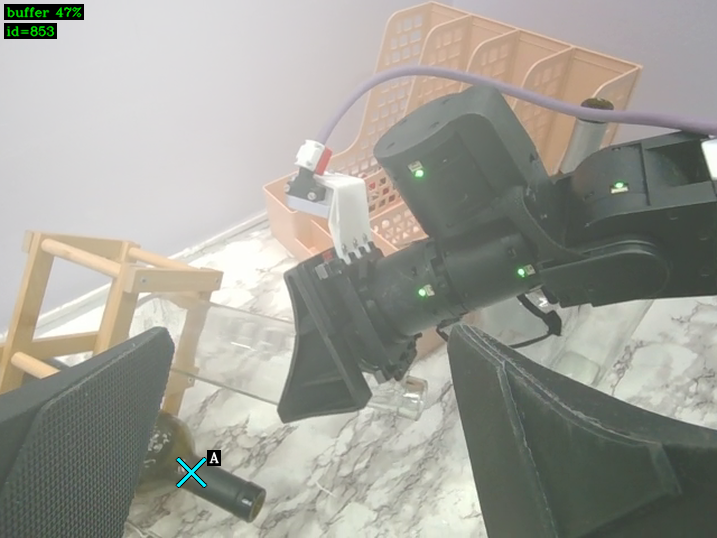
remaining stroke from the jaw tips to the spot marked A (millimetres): 58
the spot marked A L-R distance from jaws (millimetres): 115 to the left
